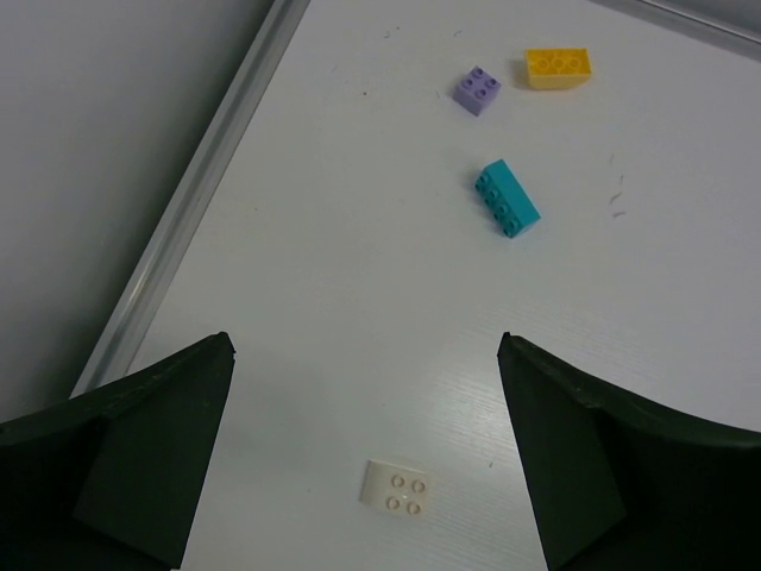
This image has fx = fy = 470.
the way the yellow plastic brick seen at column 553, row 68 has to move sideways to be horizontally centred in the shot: left.
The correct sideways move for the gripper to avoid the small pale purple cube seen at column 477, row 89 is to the left.
